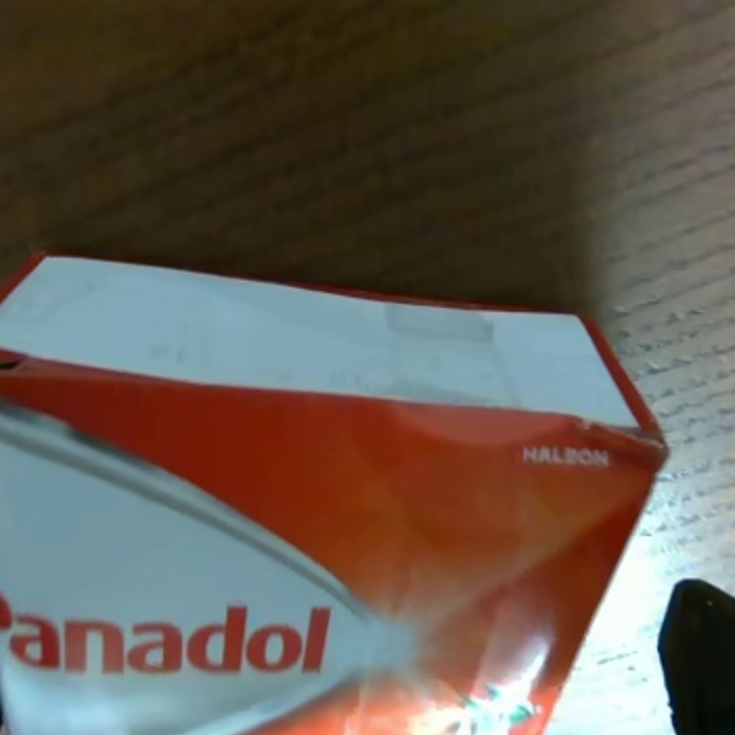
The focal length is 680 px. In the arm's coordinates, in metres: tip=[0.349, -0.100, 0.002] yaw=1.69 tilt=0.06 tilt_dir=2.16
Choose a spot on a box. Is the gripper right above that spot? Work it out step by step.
Box: pixel (275, 482)
Going straight down, the gripper lands at: (317, 618)
Error right in the image ≈ -0.005 m
Error up in the image ≈ 0.036 m
Image right, in the arm's axes = (cos(yaw), sin(yaw)) = (cos(1.69), sin(1.69)) = (-0.119, 0.993)
Image up, in the arm's axes = (-sin(yaw), cos(yaw)) = (-0.993, -0.119)
Move = error right × image right + error up × image up = -0.005 × (-0.119, 0.993) + 0.036 × (-0.993, -0.119) = (-0.035, -0.009) m
Goal = tip + move = (0.349, -0.100) + (-0.035, -0.009) = (0.314, -0.109) m
Distance to move = √((-0.035)² + (-0.009)²) = 0.036 m
Lined up (within 0.02 m)? 0.036 ≥ 0.02, so no
